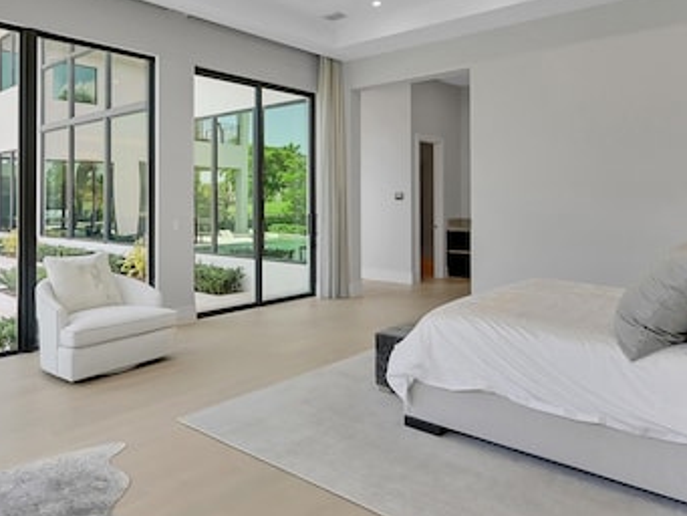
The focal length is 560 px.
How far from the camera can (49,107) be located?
4.61 meters

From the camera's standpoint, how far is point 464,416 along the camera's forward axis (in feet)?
10.6

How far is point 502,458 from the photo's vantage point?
10.2 ft

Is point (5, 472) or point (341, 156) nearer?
point (5, 472)

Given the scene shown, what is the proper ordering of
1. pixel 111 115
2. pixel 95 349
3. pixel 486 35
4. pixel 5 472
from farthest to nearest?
pixel 486 35
pixel 111 115
pixel 95 349
pixel 5 472

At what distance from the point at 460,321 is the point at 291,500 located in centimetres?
125

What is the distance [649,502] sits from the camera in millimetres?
2788

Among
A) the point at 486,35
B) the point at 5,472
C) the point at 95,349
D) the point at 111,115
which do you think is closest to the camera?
the point at 5,472

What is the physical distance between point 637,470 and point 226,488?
5.90ft

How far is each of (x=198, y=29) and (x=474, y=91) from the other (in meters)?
3.17

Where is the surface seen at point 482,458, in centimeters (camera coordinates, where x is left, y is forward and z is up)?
(-66, 311, -98)

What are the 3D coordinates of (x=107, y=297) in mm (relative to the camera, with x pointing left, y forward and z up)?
(1951, 4440, -320)

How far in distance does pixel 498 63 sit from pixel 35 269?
17.1 feet

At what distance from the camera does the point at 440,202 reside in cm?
965

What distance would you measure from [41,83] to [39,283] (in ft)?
5.83

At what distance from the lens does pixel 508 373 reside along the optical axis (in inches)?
117

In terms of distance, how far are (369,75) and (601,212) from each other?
3.19 metres

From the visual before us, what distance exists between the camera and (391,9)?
20.4 feet

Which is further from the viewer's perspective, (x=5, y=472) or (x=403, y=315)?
(x=403, y=315)

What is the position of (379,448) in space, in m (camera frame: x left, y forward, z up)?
(-0.16, 3.15, -0.98)

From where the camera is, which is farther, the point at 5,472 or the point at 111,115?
the point at 111,115

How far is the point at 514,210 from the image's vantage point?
6438 millimetres

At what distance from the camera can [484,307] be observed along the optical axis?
3352 mm
